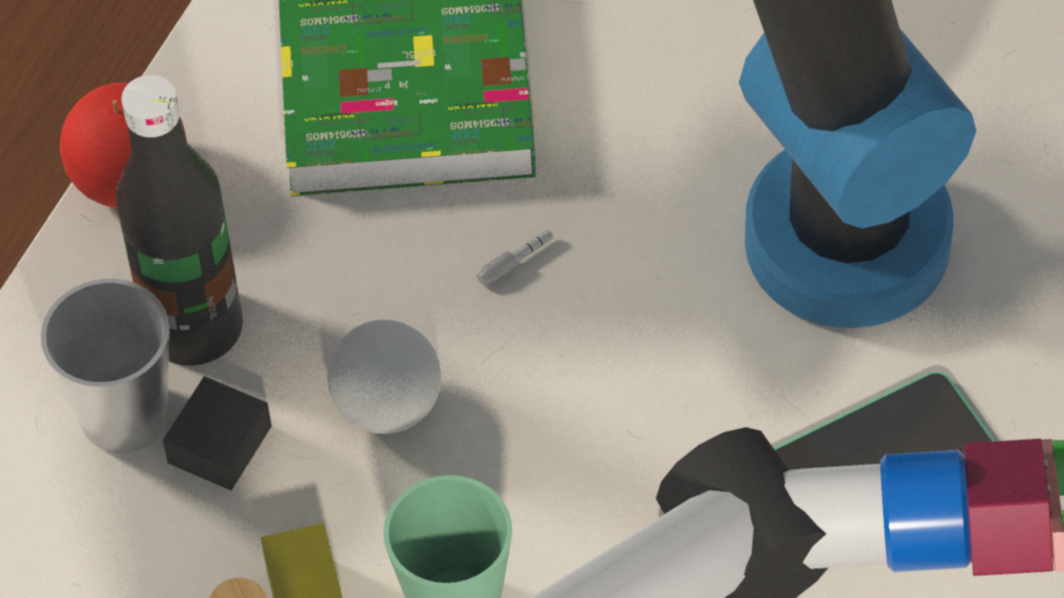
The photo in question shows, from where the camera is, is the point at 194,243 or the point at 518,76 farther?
the point at 518,76

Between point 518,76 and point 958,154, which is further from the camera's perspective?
point 518,76

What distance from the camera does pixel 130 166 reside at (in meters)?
2.14

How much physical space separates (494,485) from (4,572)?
11.32 inches

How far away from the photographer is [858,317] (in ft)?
7.42

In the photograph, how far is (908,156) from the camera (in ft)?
7.07

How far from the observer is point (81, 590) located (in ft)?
7.20

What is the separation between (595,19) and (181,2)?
1.18 m

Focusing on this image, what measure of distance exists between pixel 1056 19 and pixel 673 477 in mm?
584

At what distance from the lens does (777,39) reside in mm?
2065

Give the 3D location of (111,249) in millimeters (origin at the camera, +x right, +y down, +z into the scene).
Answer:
(-256, -30, 2323)

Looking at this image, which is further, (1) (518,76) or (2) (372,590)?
(1) (518,76)

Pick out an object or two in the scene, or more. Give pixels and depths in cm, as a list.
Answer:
- cup [449, 539]: 216.7 cm
- block [217, 433]: 221.8 cm

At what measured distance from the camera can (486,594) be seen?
211.5 cm

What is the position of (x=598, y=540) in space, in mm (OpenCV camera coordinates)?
(38, 139, 2202)

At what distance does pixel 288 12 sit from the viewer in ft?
7.80

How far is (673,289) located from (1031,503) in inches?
17.64

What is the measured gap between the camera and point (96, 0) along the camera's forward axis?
3.53 meters
